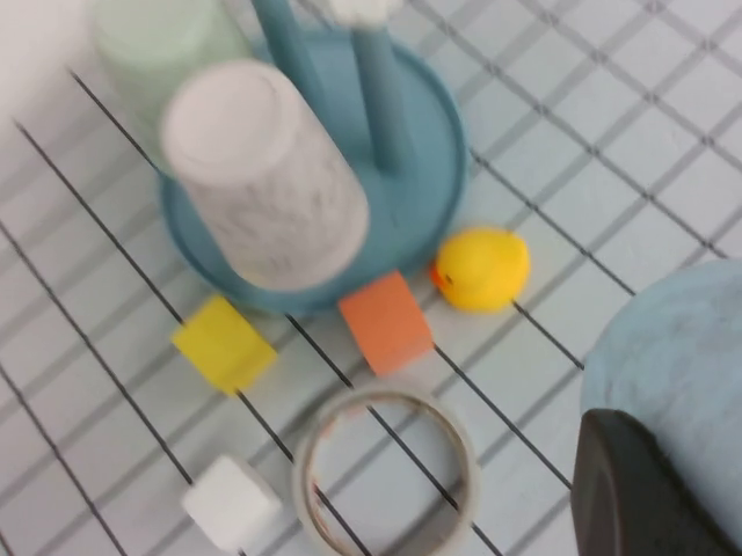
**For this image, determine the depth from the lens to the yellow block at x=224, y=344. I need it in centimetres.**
That's 37.9 centimetres.

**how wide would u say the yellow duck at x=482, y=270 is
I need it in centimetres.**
roughly 5.1 centimetres

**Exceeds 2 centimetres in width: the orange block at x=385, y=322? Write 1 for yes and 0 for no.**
1

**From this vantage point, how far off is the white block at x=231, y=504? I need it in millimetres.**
Close to 353 millimetres.

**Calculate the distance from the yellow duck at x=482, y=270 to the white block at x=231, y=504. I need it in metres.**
That's roughly 0.175 metres.

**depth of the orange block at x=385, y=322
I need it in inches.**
I'd estimate 14.4 inches.

